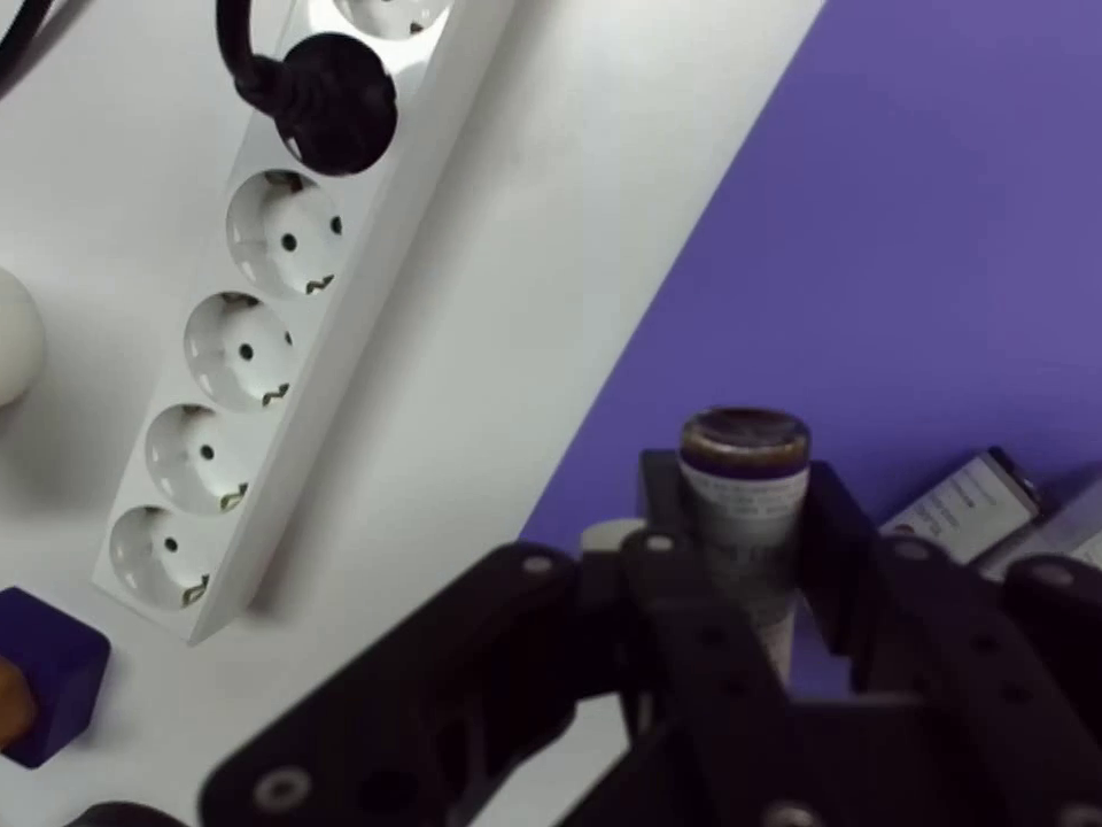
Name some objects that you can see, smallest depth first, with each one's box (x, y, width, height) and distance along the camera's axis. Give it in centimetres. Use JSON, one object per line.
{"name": "small labeled bottle", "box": [678, 408, 132, 274], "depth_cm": 15.1}
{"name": "black power plug", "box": [217, 0, 181, 176], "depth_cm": 23.2}
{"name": "small labeled bottle", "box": [880, 447, 163, 117], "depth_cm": 25.4}
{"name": "white power strip", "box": [93, 0, 421, 643], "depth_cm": 28.0}

